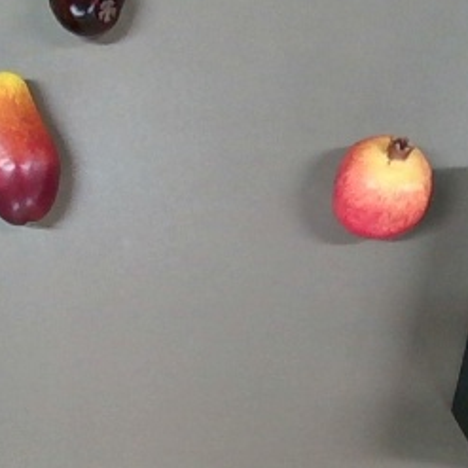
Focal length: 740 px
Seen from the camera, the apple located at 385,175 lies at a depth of fifty-four centimetres.
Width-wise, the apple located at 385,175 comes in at seven centimetres.
